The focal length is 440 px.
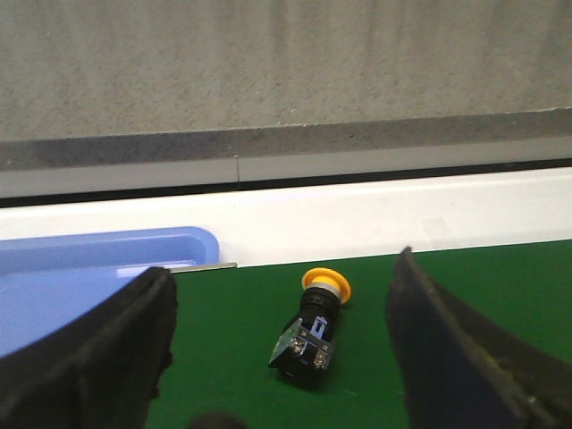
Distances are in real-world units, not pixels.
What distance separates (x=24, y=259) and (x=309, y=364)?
0.338 metres

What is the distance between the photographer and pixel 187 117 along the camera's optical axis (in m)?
0.523

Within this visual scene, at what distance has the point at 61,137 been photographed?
0.494 meters

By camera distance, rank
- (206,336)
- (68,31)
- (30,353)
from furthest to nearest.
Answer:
1. (68,31)
2. (206,336)
3. (30,353)

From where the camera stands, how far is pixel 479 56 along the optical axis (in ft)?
2.175

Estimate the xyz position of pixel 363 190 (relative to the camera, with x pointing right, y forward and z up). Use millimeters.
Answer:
(99, 568, 5)

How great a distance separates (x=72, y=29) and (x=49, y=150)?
0.341 m

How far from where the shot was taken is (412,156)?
1.808 ft

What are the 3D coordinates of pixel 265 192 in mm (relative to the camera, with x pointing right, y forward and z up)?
(-27, 570, 3)

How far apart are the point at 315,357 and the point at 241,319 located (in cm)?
7.9

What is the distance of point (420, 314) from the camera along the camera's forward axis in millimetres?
96

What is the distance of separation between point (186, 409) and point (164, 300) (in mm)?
226

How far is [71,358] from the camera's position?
0.232 feet

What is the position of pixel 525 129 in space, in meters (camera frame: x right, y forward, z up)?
(0.286, 0.529, 0.078)

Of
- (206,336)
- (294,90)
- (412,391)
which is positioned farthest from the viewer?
(294,90)

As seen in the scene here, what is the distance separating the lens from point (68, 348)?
2.86 inches

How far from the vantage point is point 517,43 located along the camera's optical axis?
0.702m

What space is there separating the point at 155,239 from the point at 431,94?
38.8 cm

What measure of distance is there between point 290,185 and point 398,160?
142 mm

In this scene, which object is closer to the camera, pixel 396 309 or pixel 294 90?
pixel 396 309

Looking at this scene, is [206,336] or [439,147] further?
[439,147]

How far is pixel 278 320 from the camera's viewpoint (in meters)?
0.343

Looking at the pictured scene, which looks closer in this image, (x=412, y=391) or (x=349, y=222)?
(x=412, y=391)
